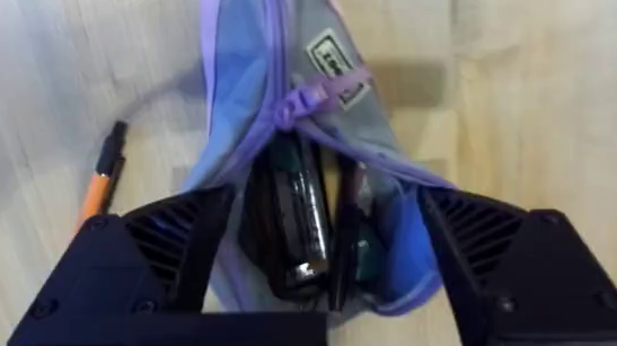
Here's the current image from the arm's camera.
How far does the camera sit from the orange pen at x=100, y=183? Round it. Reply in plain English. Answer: The depth of the orange pen at x=100, y=183 is 26 cm.
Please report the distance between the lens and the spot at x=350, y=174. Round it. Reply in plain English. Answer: From where the picture was taken, the spot at x=350, y=174 is about 25 cm away.
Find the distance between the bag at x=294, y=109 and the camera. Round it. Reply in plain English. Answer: The scene depth at the bag at x=294, y=109 is 19 cm.
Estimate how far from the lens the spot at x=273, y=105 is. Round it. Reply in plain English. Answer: The estimated depth of the spot at x=273, y=105 from the camera is 20 cm.
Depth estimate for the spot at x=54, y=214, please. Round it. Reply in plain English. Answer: The spot at x=54, y=214 has a depth from the camera of 27 cm.
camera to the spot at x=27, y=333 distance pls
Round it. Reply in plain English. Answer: The spot at x=27, y=333 is at a depth of 11 cm.
